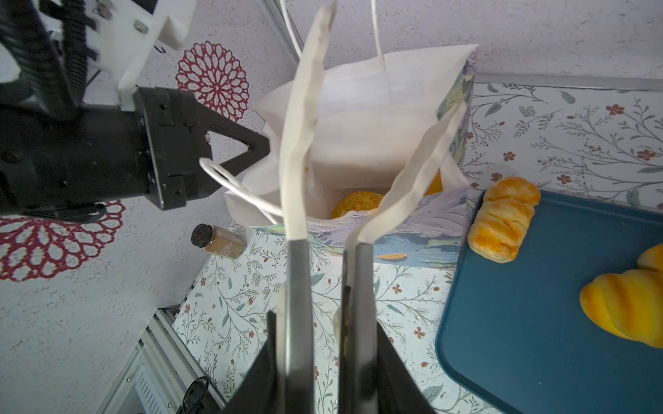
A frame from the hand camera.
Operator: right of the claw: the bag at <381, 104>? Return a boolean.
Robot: True
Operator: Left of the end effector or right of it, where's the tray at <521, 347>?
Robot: Easy: right.
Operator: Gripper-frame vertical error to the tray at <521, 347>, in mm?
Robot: The gripper should go 189 mm down.
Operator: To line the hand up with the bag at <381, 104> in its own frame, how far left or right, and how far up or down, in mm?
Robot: Move the gripper 55 mm right and 65 mm up.
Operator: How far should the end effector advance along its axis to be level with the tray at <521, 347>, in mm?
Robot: Approx. 114 mm.
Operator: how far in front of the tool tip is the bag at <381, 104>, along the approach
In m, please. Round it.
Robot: Approximately 0.19 m.
